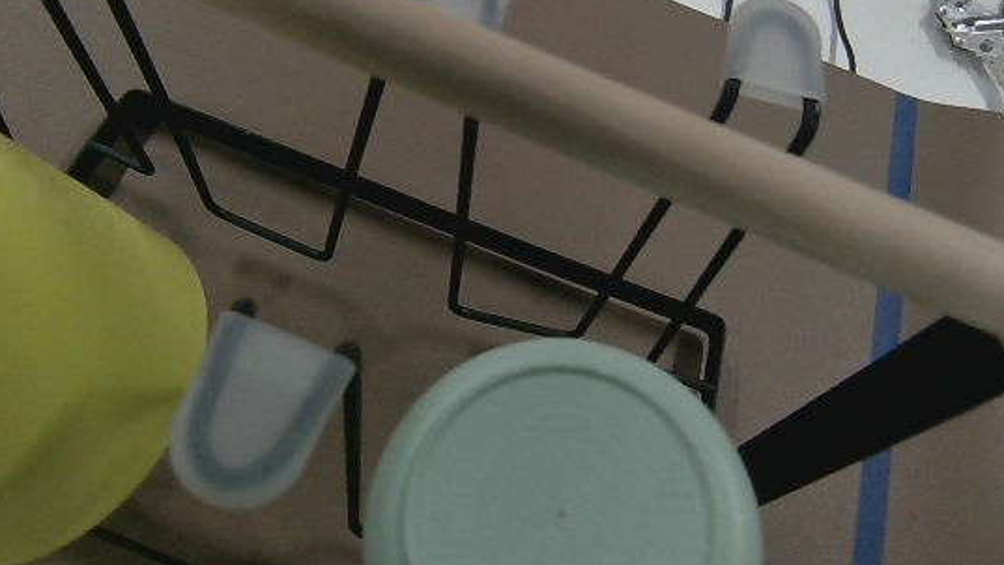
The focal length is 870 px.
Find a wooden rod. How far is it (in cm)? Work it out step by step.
Pixel: (952, 268)
Edges: (451, 106), (483, 30)
Apparent span = √((483 − 451)² + (106 − 30)²) = 82 px
Physical span ≈ 1.3 cm
Depth = focal length × physical span / apparent span = 870 × 1.3 / 82 = 13.8 cm
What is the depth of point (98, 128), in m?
0.314
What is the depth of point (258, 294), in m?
0.292
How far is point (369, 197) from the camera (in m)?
0.316
